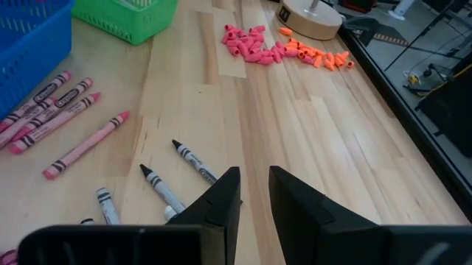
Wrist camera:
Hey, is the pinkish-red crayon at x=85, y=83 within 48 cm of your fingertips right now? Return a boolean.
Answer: true
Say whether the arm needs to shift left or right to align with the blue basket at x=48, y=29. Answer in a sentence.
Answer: From the hand's current position, the blue basket at x=48, y=29 is to the left.
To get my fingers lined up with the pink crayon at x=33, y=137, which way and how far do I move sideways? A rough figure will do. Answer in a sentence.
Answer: The side-to-side move that centers the gripper on the pink crayon at x=33, y=137 is 18 cm to the left.
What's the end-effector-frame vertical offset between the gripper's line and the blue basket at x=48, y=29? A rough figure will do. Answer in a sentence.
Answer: The up/down move of the end effector in its own frame that lines it up with the blue basket at x=48, y=29 is 7 cm up.
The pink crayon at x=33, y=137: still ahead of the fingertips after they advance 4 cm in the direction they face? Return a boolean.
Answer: true
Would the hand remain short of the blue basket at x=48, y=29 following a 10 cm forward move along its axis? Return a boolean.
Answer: true
